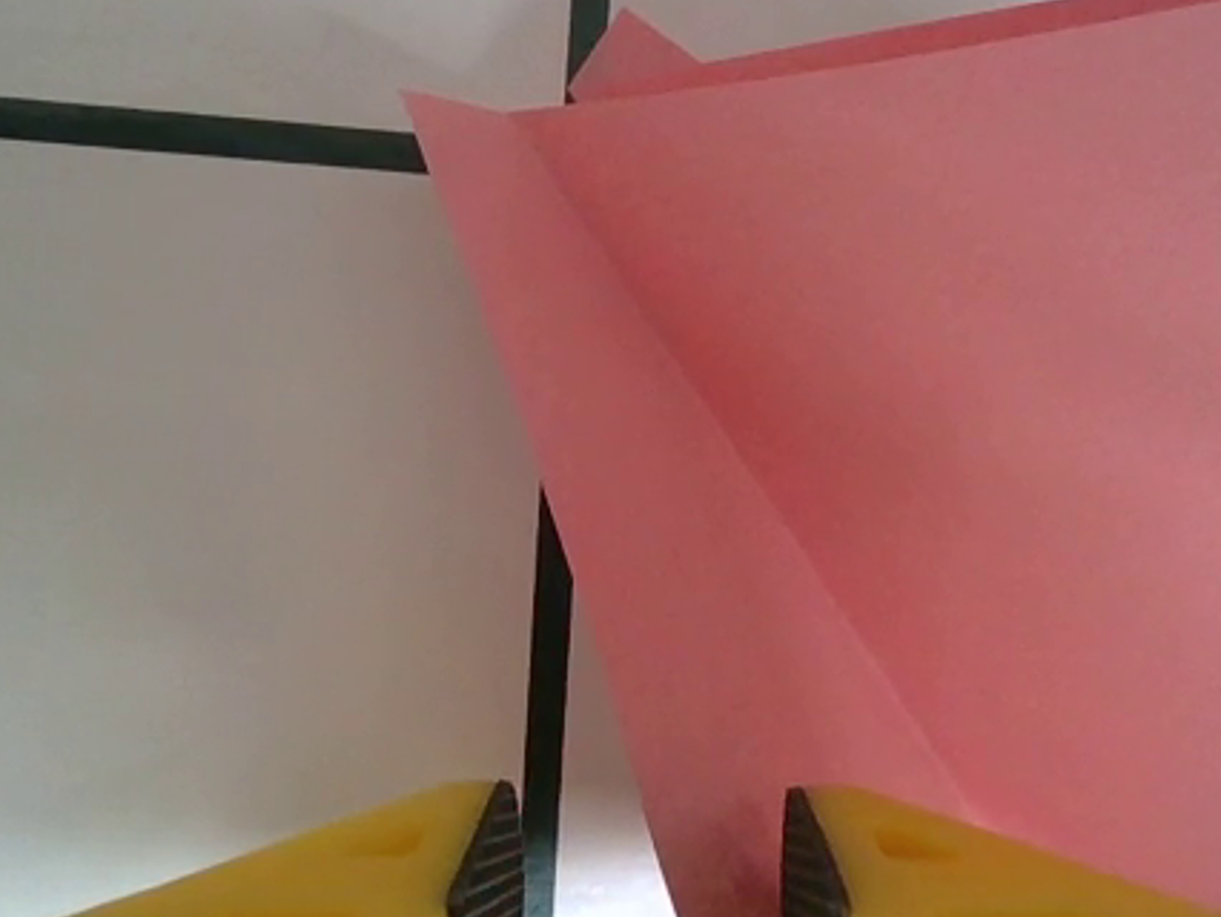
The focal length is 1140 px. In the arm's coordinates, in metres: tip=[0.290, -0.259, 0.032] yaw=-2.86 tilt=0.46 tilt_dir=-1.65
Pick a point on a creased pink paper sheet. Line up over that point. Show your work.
Creased pink paper sheet: pixel (1038, 399)
Where the gripper would land: (638, 801)
Error right in the picture: about 0.047 m
Error up in the picture: about 0.036 m
Picture right, in the arm's axes = (cos(yaw), sin(yaw)) = (cos(-2.86), sin(-2.86)) = (-0.961, -0.278)
Picture up, in the arm's axes = (-sin(yaw), cos(yaw)) = (0.278, -0.961)
Move = error right * picture right + error up * picture up = 0.047 * (-0.961, -0.278) + 0.036 * (0.278, -0.961) = (-0.035, -0.048) m
Goal = tip + move = (0.290, -0.259) + (-0.035, -0.048) = (0.255, -0.307) m
Length of the move = sqrt((-0.035)^2 + (-0.048)^2) = 0.059 m
Lined up to begin with (within 0.02 m)? 0.059 >= 0.02, so no
